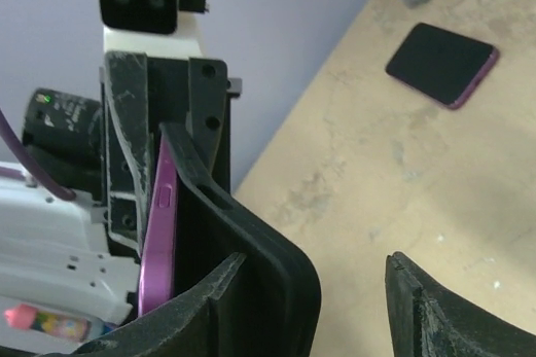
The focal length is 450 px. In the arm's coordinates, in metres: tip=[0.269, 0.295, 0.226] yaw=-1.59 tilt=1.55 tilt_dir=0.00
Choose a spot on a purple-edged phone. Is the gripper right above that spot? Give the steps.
Purple-edged phone: pixel (158, 248)
Going straight down, the gripper lands at: (318, 260)
Error right in the image ≈ -0.017 m
Error up in the image ≈ -0.007 m (measured in the arm's xy plane; from this camera angle, the point appears above the landing spot)
Image right, in the arm's axes = (cos(yaw), sin(yaw)) = (cos(-1.59), sin(-1.59)) = (-0.019, -1.000)
Image up, in the arm's axes = (-sin(yaw), cos(yaw)) = (1.000, -0.019)
Move = error right × image right + error up × image up = -0.017 × (-0.019, -1.000) + (-0.007) × (1.000, -0.019) = (-0.007, 0.017) m
New position = tip + move = (0.269, 0.295) + (-0.007, 0.017) = (0.262, 0.312) m
Distance to move = √((-0.007)² + 0.017²) = 0.018 m
Lined up (within 0.02 m)? 0.018 < 0.02, so yes
